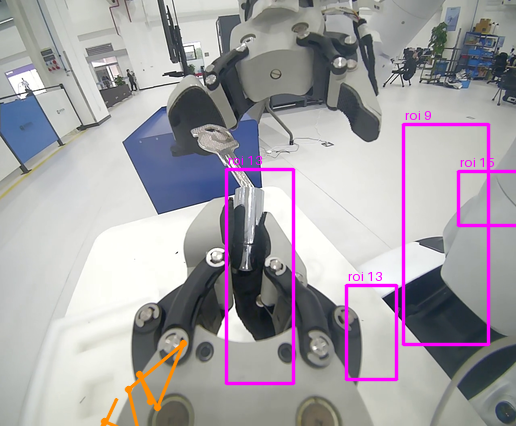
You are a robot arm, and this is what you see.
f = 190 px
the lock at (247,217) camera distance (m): 0.12
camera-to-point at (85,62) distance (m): 4.32
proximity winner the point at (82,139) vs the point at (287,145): point at (287,145)
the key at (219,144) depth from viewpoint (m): 0.14
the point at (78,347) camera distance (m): 0.29
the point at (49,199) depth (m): 2.10
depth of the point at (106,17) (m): 4.59
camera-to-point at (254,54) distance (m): 0.14
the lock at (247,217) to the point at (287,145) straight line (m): 2.70
